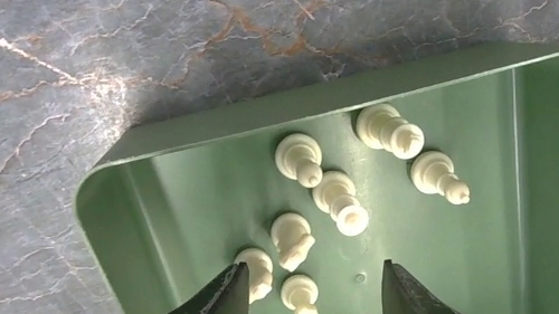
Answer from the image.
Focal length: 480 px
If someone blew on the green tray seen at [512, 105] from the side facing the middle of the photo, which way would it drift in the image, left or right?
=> right
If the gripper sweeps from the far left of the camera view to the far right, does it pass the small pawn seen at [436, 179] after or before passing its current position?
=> after
